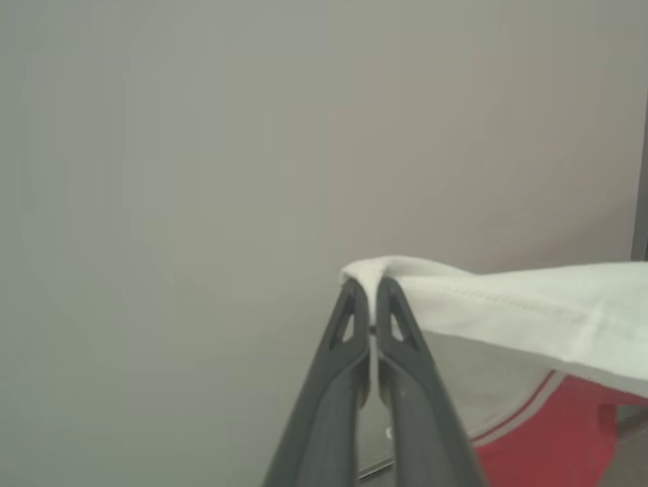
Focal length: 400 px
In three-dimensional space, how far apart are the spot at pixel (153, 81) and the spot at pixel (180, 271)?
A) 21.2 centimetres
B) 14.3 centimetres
B)
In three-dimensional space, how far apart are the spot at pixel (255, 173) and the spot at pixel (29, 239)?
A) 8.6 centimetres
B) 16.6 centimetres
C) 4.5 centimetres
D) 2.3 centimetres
B)
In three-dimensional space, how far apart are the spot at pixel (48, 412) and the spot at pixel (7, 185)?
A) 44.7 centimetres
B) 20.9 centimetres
B)
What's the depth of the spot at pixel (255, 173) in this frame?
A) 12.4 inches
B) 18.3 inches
A)
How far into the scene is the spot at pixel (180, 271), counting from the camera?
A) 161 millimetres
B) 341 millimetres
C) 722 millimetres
B)
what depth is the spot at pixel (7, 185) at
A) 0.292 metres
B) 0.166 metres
A)
